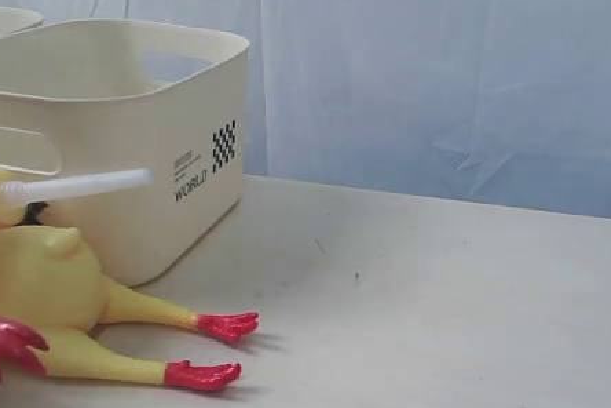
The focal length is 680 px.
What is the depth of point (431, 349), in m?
0.46
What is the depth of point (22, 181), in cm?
43.4
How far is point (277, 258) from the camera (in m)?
0.55
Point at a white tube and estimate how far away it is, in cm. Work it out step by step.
Location: (19, 193)
Edge pixels: (0, 195), (150, 181)
Apparent size = √((150 − 0)² + (195 − 181)²) = 151 px
Physical size ≈ 9.1 cm
Depth = focal length × physical size / apparent size = 680 × 9.1 / 151 = 41.0 cm
